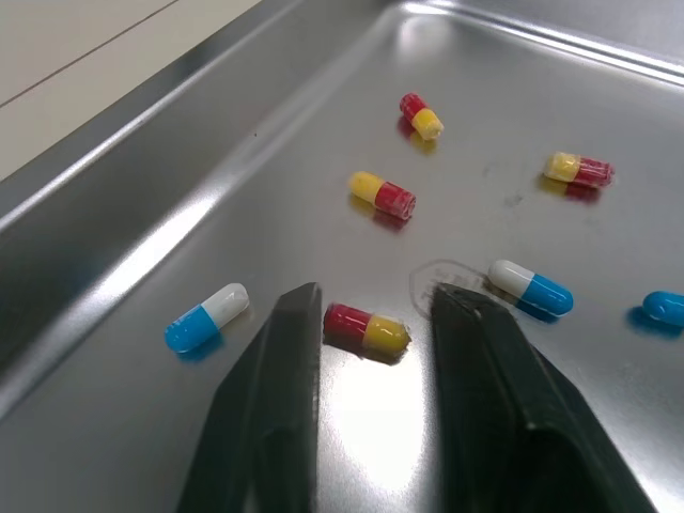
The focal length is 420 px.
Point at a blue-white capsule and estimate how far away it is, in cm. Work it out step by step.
Position in the image: (530, 288)
Edges: (490, 267), (570, 307)
Size in pixels = √((570 - 490)² + (307 - 267)²) = 89 px
True size ≈ 2.1 cm
Depth = focal length · true size / size in pixels = 420 · 2.1 / 89 = 9.9 cm
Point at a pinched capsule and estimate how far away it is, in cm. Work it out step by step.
Position in the image: (388, 197)
Edges: (350, 178), (412, 209)
Size in pixels = √((412 - 350)² + (209 - 178)²) = 69 px
True size ≈ 2.0 cm
Depth = focal length · true size / size in pixels = 420 · 2.0 / 69 = 12.2 cm
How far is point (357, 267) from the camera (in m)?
0.111
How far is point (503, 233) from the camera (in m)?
0.117
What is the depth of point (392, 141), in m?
0.138
